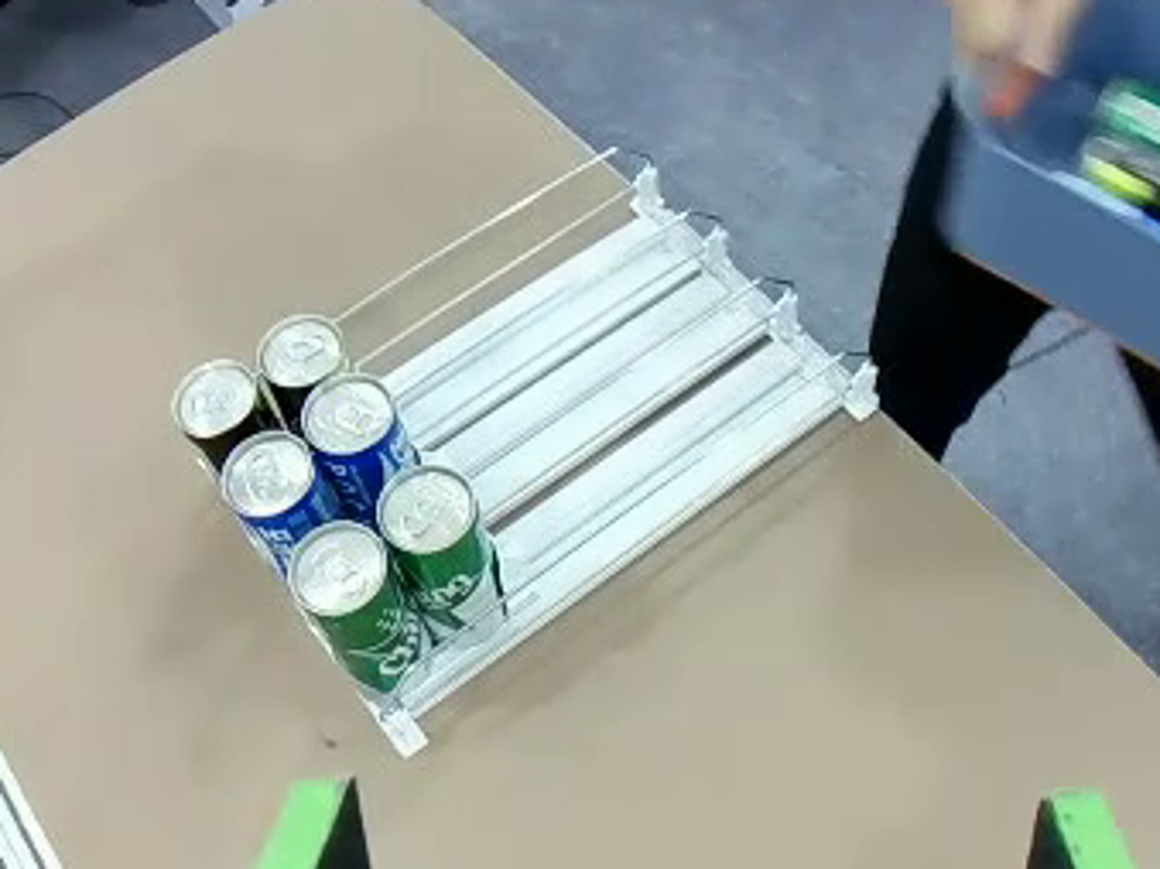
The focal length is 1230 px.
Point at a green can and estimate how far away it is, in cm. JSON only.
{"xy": [347, 590], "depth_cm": 59.8}
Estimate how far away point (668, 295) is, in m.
0.85
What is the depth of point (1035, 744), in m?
0.70
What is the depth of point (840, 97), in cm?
217.9
